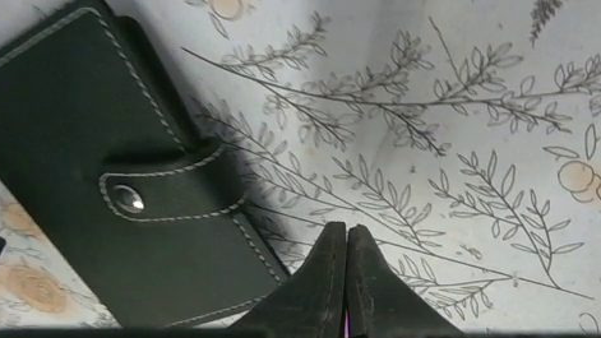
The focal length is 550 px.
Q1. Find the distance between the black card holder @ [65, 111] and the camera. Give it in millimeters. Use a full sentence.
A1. From the lens, the black card holder @ [65, 111] is about 155 mm away.

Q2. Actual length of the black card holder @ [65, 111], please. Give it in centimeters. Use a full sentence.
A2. End to end, the black card holder @ [65, 111] spans about 10.4 cm.

